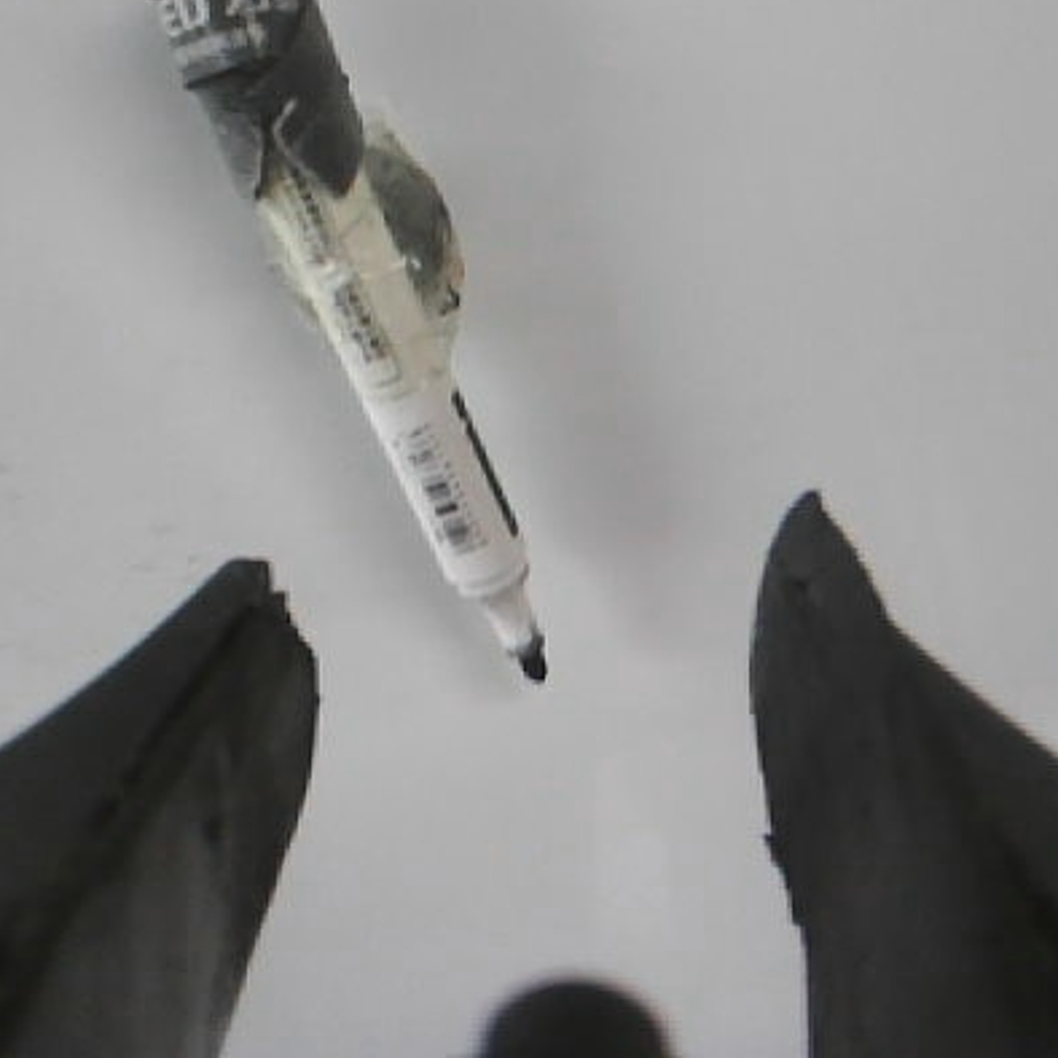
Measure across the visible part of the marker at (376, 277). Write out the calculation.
Physical size ≈ 2.5 cm
Edges: (308, 313), (452, 239)
Apparent size = sqrt((452 - 308)^2 + (313 - 239)^2) = 162 px
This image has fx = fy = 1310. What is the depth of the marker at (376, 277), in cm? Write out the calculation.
Distance from the camera = focal length * physical size / apparent size = 1310 * 2.5 / 162 = 20.2 cm
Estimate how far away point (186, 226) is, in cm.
21.5
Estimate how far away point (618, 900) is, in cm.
26.7
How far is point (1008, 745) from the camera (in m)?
0.09
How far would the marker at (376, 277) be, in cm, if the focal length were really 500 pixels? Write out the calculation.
Distance from the camera = focal length * physical size / apparent size = 500 * 2.5 / 162 = 7.7 cm
